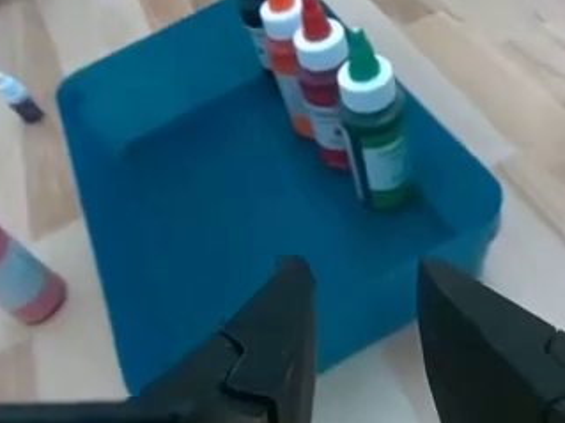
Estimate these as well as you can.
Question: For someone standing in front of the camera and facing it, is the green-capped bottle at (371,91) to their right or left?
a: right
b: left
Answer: b

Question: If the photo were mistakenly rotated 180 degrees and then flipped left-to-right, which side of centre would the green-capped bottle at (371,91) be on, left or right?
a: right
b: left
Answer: a

